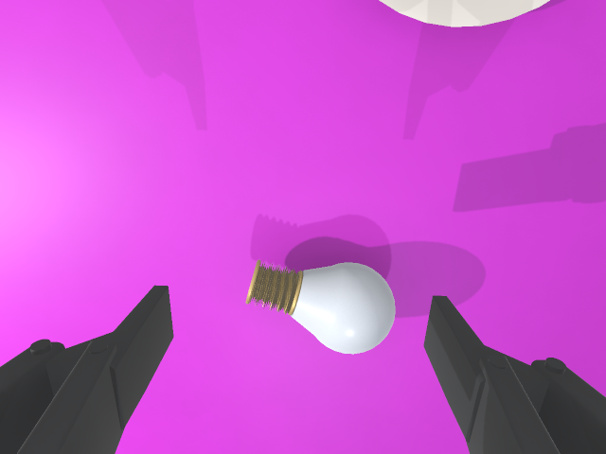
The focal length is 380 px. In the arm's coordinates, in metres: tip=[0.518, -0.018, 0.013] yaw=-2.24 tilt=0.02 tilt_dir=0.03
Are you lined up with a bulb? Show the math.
Bulb: pixel (330, 303)
Going straight down, the gripper lands at: (304, 228)
Error right in the image ≈ 0.015 m
Error up in the image ≈ -0.024 m
Image right, in the arm's axes = (cos(yaw), sin(yaw)) = (cos(-2.24), sin(-2.24)) = (-0.620, -0.784)
Image up, in the arm's axes = (-sin(yaw), cos(yaw)) = (0.784, -0.620)
Move = error right * image right + error up * image up = 0.015 * (-0.620, -0.784) + (-0.024) * (0.784, -0.620) = (-0.028, 0.003) m
New position = tip + move = (0.518, -0.018) + (-0.028, 0.003) = (0.490, -0.015) m
Distance to move = sqrt((-0.028)^2 + 0.003^2) = 0.028 m
Lined up (within 0.02 m)? 0.028 >= 0.02, so no
